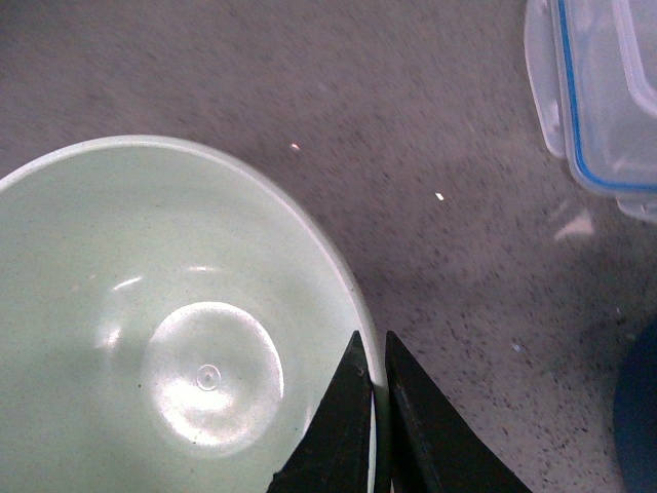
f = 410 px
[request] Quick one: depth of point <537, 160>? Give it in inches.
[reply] 9.2
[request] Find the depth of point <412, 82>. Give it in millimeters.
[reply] 265
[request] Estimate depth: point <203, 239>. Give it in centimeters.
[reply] 14.1
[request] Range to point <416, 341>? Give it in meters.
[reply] 0.209
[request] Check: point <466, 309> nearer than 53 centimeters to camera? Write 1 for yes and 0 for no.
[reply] 1
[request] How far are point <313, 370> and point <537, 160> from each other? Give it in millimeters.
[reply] 183
